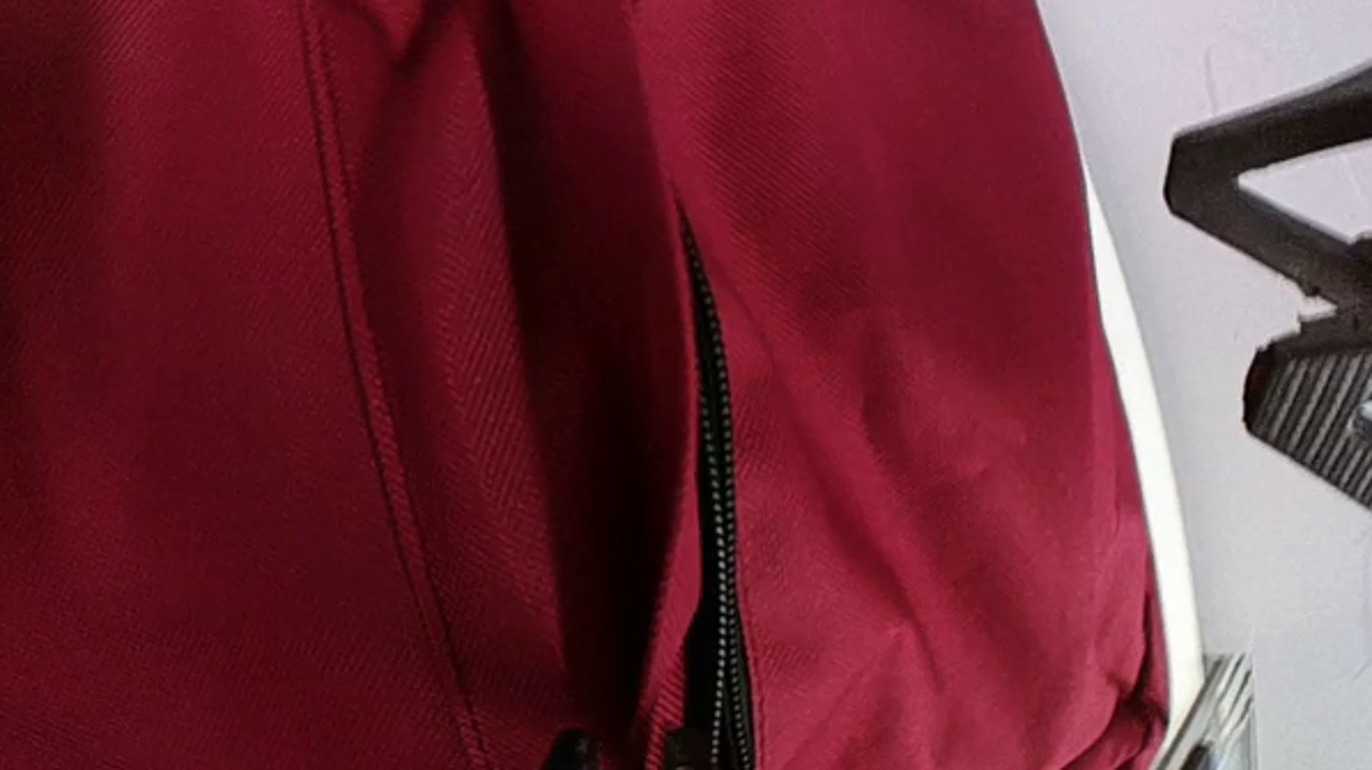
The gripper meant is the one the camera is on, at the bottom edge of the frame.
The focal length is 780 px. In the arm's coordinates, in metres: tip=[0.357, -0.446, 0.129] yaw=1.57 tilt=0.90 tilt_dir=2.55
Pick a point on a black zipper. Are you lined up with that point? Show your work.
Black zipper: at (715, 509)
Where the gripper would land if lowered straight down: (572, 729)
Error right in the image ≈ 0.015 m
Error up in the image ≈ 0.033 m
Image right, in the arm's axes = (cos(yaw), sin(yaw)) = (cos(1.57), sin(1.57)) = (0.001, 1.000)
Image up, in the arm's axes = (-sin(yaw), cos(yaw)) = (-1.000, 0.001)
Move = error right * image right + error up * image up = 0.015 * (0.001, 1.000) + 0.033 * (-1.000, 0.001) = (-0.033, 0.015) m
Goal = tip + move = (0.357, -0.446) + (-0.033, 0.015) = (0.324, -0.431) m
Length of the move = sqrt((-0.033)^2 + 0.015^2) = 0.036 m
Lined up (within 0.02 m)? 0.036 >= 0.02, so no
